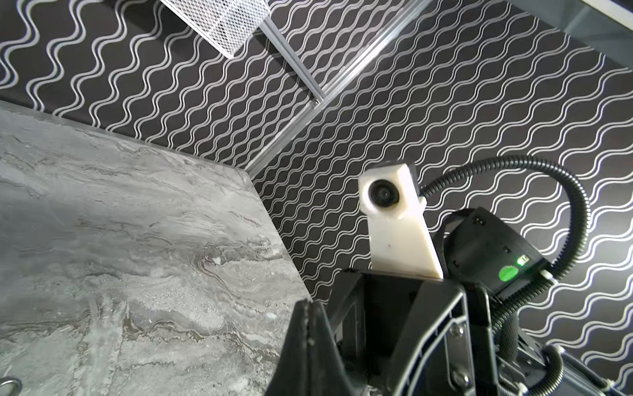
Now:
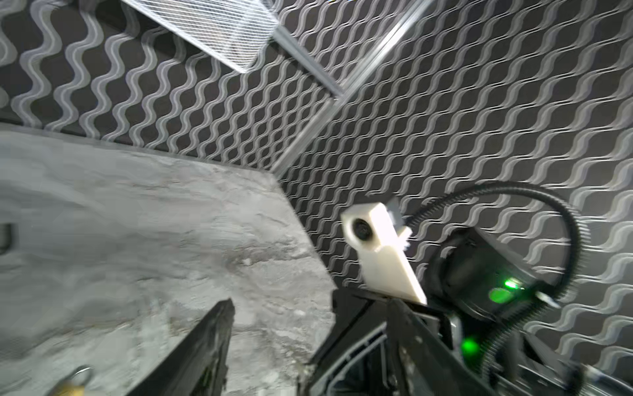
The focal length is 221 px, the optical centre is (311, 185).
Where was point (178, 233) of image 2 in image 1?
[141, 225]
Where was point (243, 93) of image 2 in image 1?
[224, 83]
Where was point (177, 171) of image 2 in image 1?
[142, 158]
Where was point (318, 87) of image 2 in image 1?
[300, 88]
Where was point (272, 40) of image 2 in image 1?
[259, 32]
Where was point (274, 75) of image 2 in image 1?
[257, 69]
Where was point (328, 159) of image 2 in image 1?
[305, 161]
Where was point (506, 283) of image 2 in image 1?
moved
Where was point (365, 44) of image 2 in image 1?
[347, 53]
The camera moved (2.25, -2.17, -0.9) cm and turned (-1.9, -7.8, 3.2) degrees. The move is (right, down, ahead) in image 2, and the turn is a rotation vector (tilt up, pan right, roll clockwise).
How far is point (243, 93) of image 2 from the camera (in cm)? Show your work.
In image 1: (224, 83)
Lens distortion: small, but non-square pixels can throw off triangulation
Depth: about 61.2 cm
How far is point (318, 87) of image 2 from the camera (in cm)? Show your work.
In image 1: (300, 88)
Lens distortion: small, but non-square pixels can throw off triangulation
Depth: about 74.4 cm
